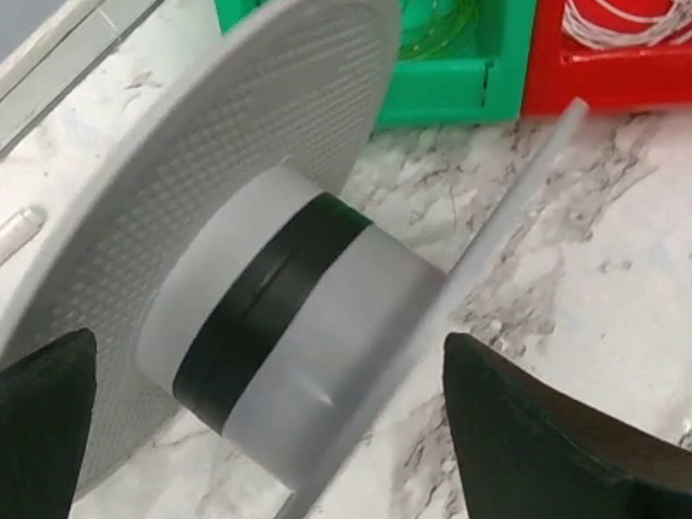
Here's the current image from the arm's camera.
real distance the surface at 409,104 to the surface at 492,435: 0.202 m
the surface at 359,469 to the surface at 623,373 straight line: 0.125 m
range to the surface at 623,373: 0.308 m
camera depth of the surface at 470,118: 0.296 m
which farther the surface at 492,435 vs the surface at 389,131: the surface at 389,131
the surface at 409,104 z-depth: 0.290 m
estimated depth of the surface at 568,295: 0.313 m
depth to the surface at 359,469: 0.305 m
